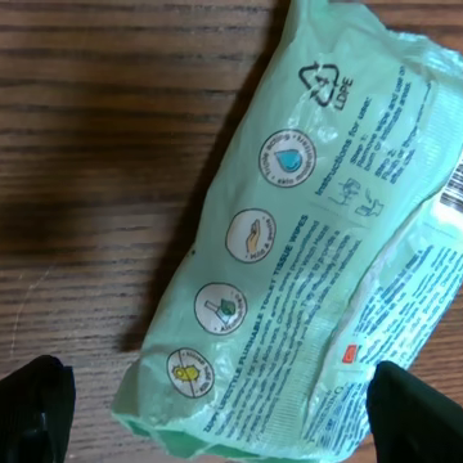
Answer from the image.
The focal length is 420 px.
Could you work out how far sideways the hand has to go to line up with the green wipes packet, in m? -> 0.025 to the right
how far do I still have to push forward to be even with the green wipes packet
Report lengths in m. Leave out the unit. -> 0.017
